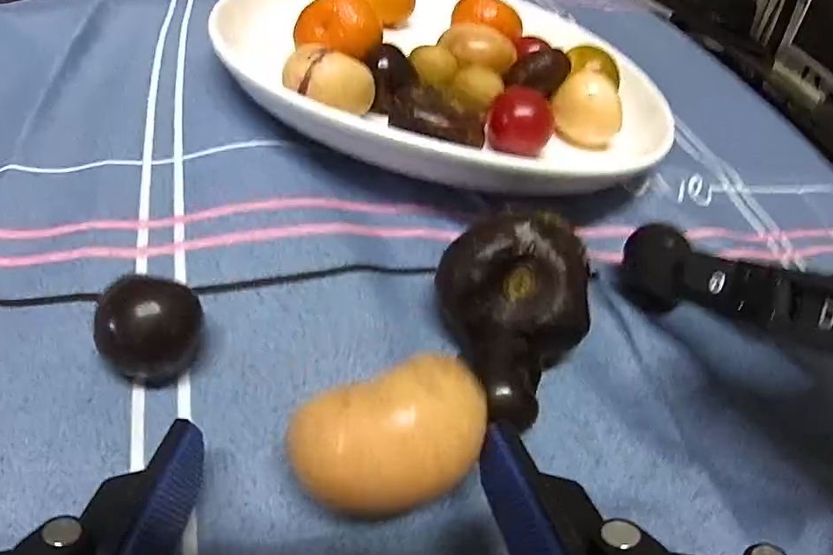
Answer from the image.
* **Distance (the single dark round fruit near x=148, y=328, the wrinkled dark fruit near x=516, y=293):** 0.102 metres
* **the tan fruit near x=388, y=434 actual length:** 0.047 metres
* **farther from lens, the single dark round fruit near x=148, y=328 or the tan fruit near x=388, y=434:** The single dark round fruit
